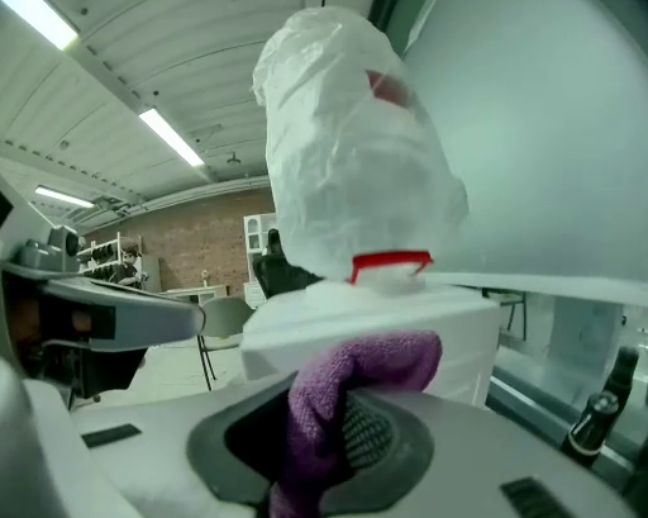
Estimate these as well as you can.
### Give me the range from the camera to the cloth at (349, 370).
75 mm

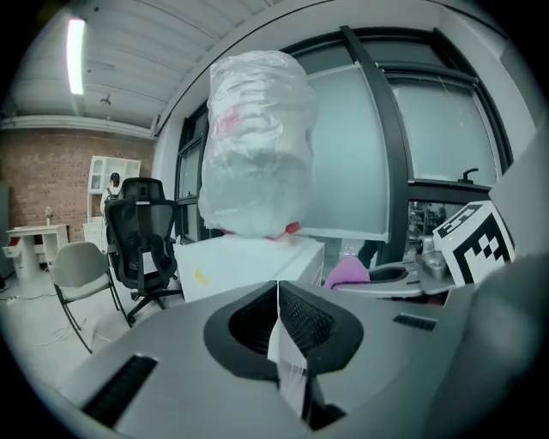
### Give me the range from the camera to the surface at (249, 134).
190 mm

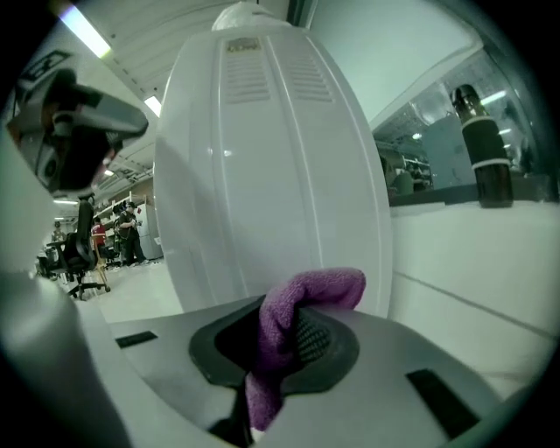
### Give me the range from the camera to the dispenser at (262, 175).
121 mm

